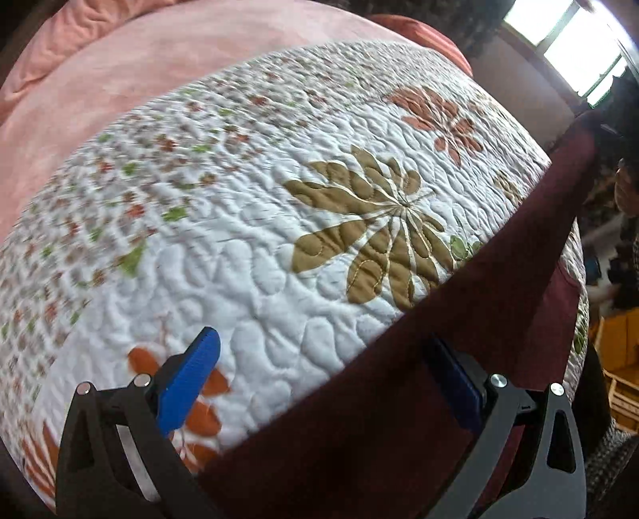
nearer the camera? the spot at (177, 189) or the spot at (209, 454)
Looks like the spot at (209, 454).

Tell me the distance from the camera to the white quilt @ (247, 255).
About 127 mm from the camera.

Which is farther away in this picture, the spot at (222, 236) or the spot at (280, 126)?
The spot at (280, 126), it's more distant.

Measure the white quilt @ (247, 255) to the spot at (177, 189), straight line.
They're about 65 mm apart.

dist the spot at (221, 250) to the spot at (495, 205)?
I'd say 279 mm.

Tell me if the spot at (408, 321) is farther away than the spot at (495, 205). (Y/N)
N.

